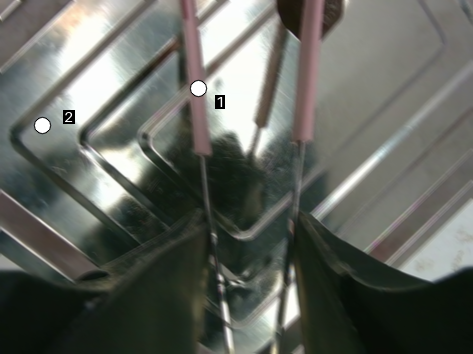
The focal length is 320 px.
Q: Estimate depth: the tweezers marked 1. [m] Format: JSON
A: {"answer_m": 0.149}
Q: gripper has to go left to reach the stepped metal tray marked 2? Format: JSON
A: {"answer": true}
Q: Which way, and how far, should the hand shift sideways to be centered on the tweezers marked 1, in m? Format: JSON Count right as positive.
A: {"right_m": -0.024}
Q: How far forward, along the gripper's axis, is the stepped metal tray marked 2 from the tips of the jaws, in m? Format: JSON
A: {"answer_m": 0.041}
